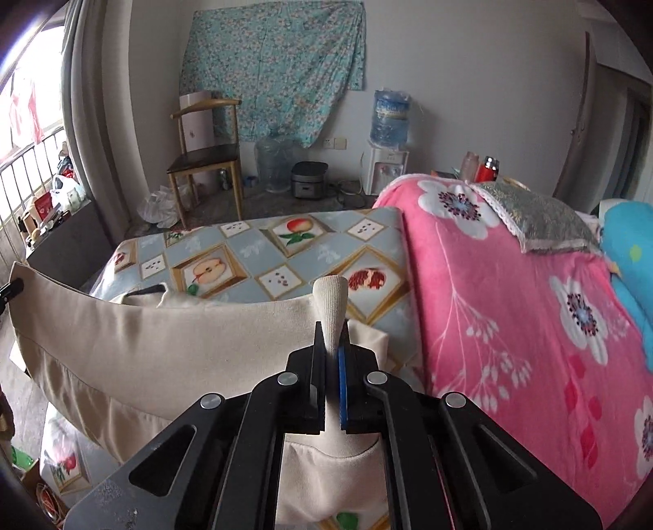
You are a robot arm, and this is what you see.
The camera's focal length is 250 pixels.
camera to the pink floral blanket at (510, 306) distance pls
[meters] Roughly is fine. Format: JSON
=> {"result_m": 0.36}
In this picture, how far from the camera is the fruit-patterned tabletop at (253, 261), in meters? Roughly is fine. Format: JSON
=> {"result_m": 0.47}
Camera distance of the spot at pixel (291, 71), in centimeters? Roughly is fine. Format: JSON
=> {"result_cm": 133}
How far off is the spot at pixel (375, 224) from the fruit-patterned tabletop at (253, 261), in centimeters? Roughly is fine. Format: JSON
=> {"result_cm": 27}
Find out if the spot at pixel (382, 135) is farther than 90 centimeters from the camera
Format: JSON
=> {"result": true}
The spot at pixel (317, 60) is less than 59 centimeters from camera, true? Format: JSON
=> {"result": false}
